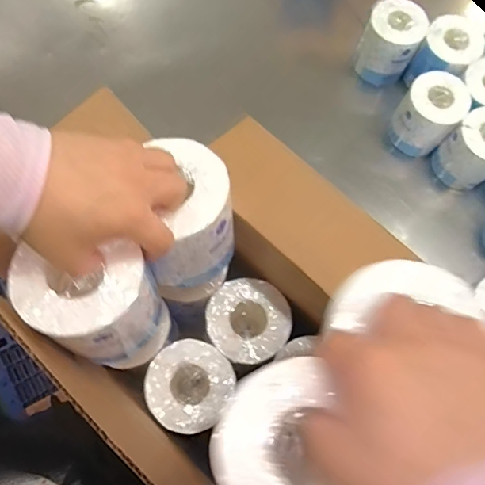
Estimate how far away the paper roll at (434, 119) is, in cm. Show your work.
Edge pixels: (459, 78), (393, 146)
Real size ≈ 16.5 cm
Size in the image = √((459 − 393)² + (146 − 78)²) = 95 px
Focal length ≈ 450 px
Depth = focal length × real size ÷ size in the image = 450 × 16.5 ÷ 95 = 78.2 cm
